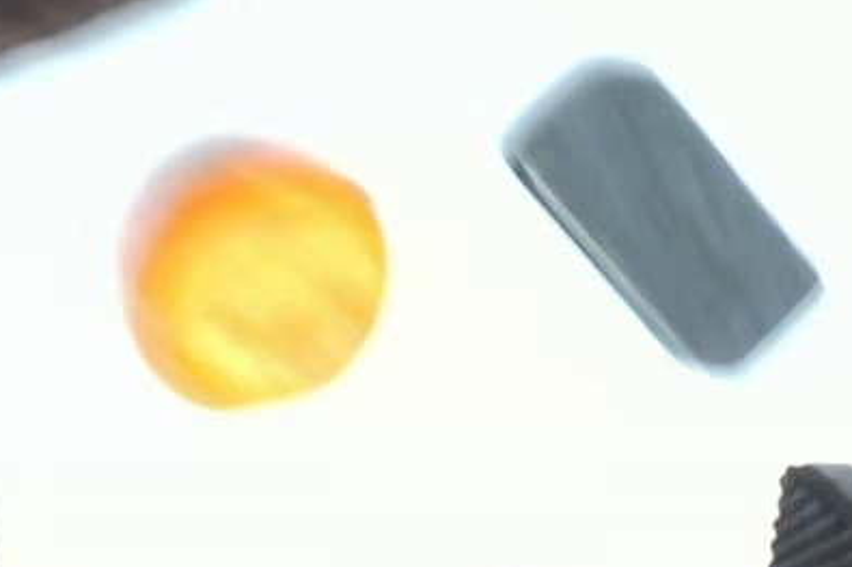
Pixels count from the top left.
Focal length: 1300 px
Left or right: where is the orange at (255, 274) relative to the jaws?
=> left
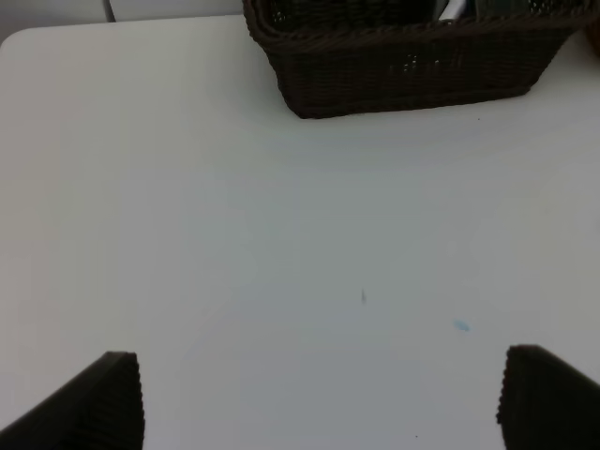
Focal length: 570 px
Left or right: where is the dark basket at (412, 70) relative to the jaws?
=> right
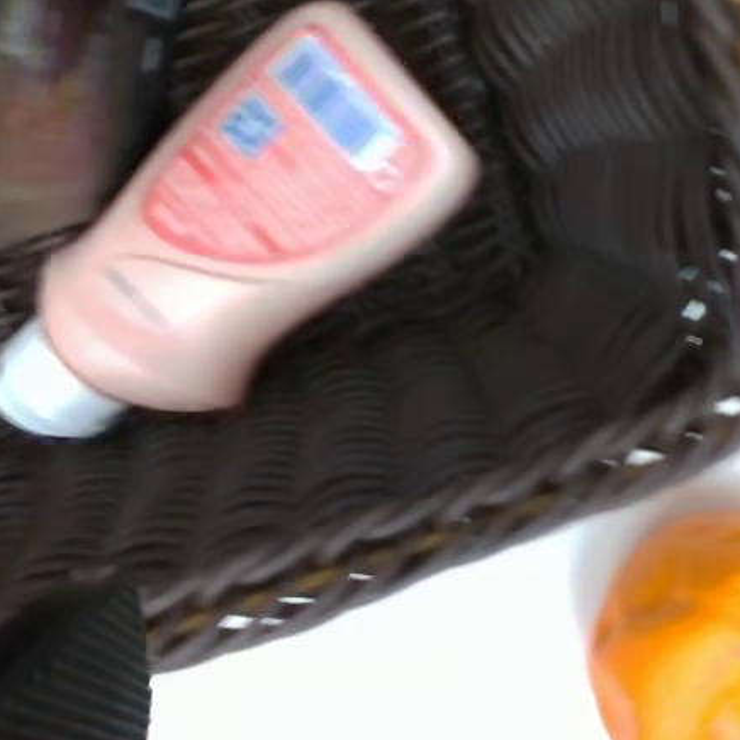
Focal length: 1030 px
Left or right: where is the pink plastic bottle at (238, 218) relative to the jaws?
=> left
